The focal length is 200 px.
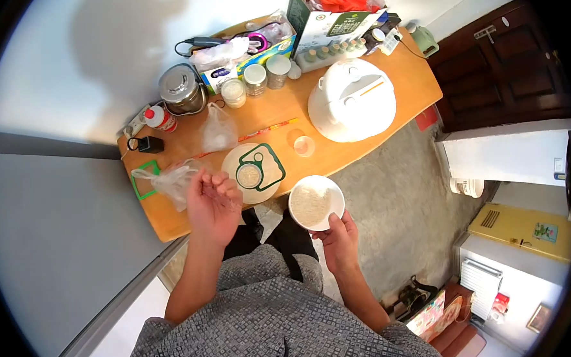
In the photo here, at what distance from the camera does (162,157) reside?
698 millimetres

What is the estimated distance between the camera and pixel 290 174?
2.514 feet

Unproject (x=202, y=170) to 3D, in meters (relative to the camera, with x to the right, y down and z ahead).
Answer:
(-0.306, -0.029, 0.685)

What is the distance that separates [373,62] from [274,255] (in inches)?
37.39

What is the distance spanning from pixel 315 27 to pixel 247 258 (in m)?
0.746

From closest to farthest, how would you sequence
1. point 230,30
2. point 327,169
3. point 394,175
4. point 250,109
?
point 230,30, point 250,109, point 327,169, point 394,175

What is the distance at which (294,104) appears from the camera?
0.739 meters

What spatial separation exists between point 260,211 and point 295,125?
31.96 inches

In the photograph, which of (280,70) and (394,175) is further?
(394,175)

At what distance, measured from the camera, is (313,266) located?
1.752 ft

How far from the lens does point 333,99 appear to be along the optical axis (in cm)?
51.3

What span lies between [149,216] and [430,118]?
245.8cm

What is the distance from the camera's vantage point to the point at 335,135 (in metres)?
0.629

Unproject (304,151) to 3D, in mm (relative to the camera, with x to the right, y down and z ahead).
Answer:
(74, -104, 759)

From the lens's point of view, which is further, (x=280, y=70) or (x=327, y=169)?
(x=327, y=169)

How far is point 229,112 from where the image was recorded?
2.309ft

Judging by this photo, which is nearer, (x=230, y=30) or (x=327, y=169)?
(x=230, y=30)

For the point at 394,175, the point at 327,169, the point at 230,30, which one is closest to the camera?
the point at 230,30

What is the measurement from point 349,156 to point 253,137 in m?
0.403

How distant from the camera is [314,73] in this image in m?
0.734

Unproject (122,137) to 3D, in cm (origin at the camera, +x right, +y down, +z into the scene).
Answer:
(-70.6, -17.7, 63.1)

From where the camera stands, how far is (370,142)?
0.820 metres

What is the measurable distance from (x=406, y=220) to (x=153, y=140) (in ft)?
6.426
